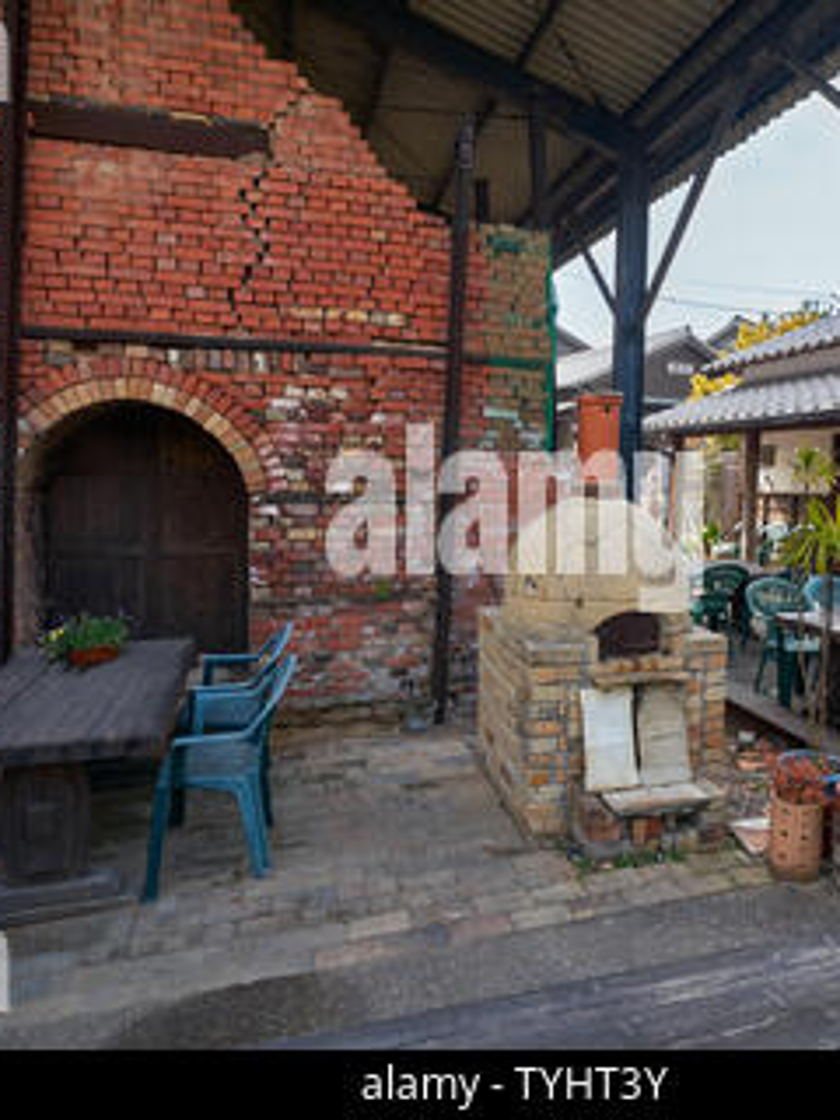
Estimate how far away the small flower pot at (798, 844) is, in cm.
319.3
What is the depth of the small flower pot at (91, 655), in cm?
377.4
